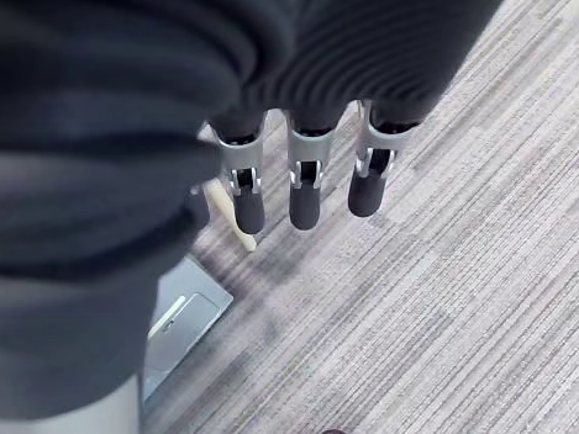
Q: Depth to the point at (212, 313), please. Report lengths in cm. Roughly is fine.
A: 58 centimetres
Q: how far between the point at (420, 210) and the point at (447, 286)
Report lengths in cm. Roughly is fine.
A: 13 centimetres
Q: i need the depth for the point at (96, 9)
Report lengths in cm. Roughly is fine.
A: 5 centimetres
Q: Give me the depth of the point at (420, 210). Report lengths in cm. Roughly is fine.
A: 66 centimetres
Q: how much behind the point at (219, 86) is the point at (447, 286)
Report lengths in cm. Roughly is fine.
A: 53 centimetres
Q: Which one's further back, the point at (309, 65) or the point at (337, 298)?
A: the point at (337, 298)
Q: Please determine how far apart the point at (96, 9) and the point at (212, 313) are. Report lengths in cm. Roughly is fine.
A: 56 centimetres
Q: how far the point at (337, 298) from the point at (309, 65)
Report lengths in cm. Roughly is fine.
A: 55 centimetres
